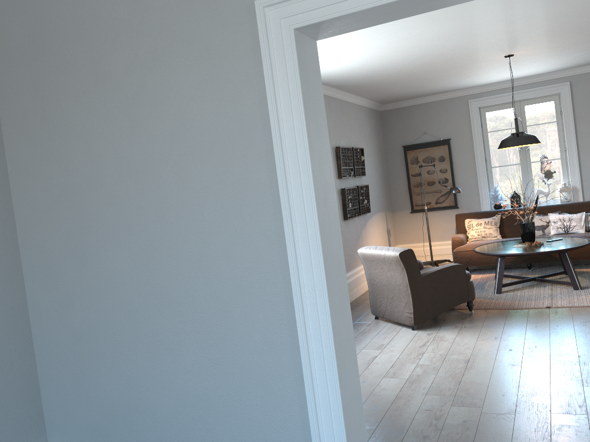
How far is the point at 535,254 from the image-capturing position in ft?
19.5

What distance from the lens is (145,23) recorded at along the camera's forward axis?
2.32 meters

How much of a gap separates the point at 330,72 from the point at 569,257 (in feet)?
11.0

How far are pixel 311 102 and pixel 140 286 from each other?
3.72 ft

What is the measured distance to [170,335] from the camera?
2.43m

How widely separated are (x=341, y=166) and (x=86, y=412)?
492 centimetres

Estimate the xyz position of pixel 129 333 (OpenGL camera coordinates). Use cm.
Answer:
(-77, -52, -253)

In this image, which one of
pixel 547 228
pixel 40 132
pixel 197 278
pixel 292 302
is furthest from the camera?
pixel 547 228

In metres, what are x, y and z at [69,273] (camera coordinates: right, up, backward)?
(-1.09, -0.25, -2.66)

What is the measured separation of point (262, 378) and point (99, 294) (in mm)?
905

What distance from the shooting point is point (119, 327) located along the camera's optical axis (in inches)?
101

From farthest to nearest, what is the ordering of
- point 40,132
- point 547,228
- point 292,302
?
point 547,228 → point 40,132 → point 292,302

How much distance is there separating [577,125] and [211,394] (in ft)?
24.8

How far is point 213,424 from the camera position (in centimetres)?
238

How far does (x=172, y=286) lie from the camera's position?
2.40 metres

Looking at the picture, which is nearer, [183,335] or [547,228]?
[183,335]

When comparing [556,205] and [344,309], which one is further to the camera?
[556,205]

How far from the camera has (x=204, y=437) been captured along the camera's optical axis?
2.41 m

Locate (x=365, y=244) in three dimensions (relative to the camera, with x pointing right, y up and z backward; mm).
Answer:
(1014, -334, -7830)

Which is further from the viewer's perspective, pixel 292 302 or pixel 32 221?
pixel 32 221

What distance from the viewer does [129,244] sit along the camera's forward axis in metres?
2.48

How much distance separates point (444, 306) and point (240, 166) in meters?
3.75

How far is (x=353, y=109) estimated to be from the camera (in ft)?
26.0
